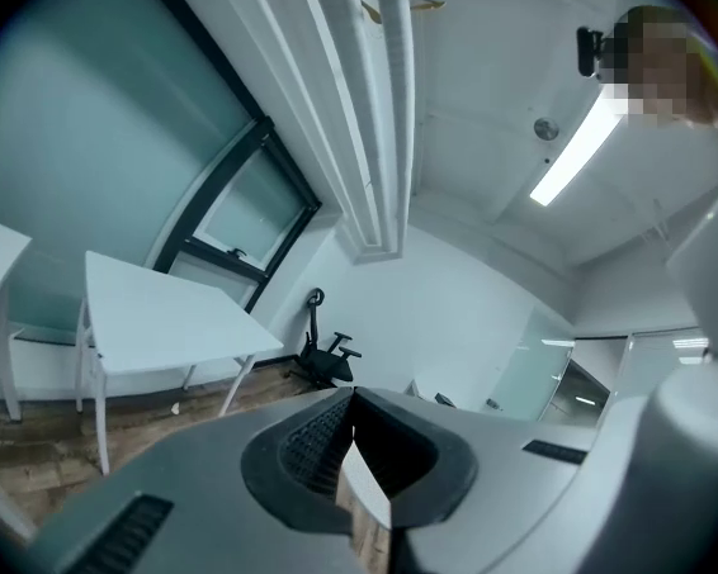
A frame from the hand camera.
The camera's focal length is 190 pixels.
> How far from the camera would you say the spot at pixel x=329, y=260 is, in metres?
roughly 1.923 metres
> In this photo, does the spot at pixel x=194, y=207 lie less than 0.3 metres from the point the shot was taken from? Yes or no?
no
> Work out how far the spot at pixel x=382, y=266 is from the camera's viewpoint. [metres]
roughly 2.459 metres
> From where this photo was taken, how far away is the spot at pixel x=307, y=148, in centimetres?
roughly 100.4 centimetres
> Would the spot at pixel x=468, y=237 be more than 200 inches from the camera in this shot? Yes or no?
no
